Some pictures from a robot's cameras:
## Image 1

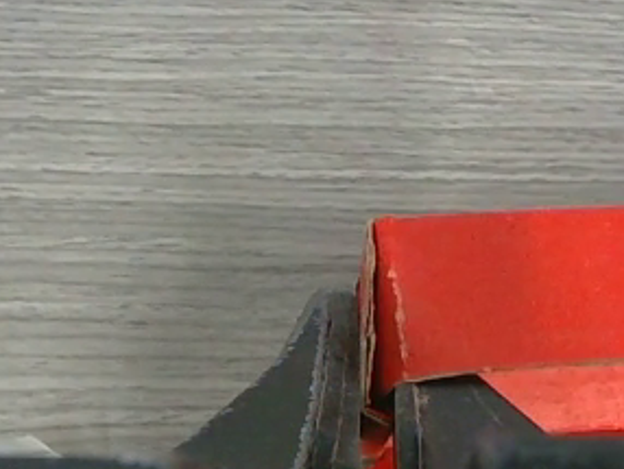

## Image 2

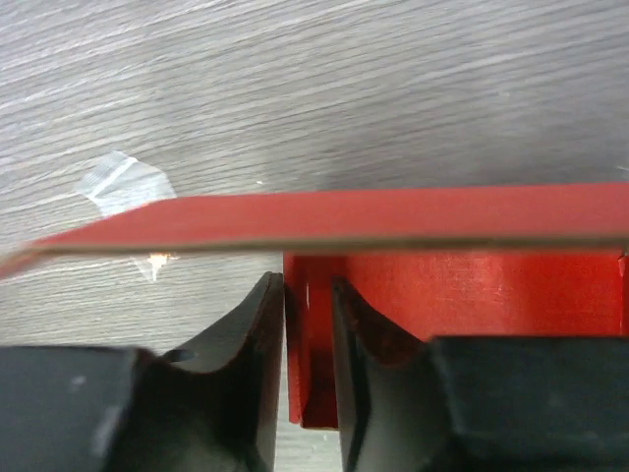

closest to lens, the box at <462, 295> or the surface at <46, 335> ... box at <462, 295>
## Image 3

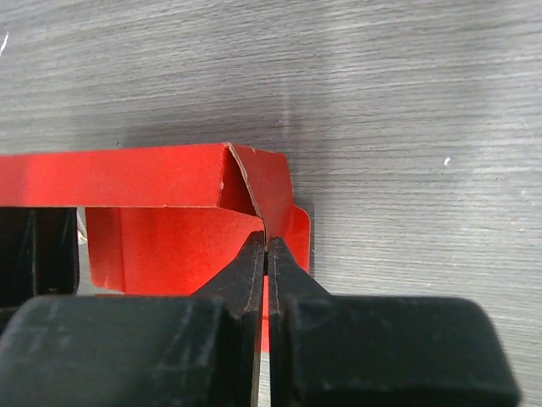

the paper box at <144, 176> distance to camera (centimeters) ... 12.5
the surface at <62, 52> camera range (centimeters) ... 22.4
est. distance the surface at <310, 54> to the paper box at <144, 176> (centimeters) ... 11.1
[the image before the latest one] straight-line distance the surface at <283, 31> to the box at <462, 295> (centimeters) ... 13.3
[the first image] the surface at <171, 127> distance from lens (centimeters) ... 19.2
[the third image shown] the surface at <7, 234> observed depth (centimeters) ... 15.6
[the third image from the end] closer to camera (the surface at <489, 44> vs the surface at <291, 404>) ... surface at <291, 404>
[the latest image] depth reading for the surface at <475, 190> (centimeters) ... 17.2
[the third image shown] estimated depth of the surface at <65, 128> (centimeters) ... 24.3
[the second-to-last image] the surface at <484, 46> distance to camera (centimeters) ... 14.8
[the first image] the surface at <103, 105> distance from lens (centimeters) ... 19.3
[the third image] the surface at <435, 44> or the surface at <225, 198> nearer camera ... surface at <225, 198>
